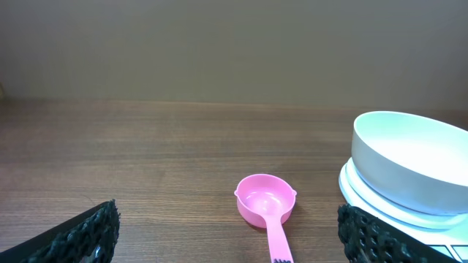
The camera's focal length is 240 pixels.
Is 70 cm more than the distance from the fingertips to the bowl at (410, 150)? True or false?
true

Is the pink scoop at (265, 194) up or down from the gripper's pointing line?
down

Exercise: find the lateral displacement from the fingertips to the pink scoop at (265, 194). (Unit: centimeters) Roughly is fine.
4 cm right

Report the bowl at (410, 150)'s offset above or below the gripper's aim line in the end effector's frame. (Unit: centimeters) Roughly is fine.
11 cm down

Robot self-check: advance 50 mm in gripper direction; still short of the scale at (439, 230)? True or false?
true

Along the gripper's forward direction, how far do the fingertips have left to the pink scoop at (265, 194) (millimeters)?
183 mm

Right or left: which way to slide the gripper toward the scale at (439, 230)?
right

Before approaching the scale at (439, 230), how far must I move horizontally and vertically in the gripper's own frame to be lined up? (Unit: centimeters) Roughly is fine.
24 cm right and 15 cm down

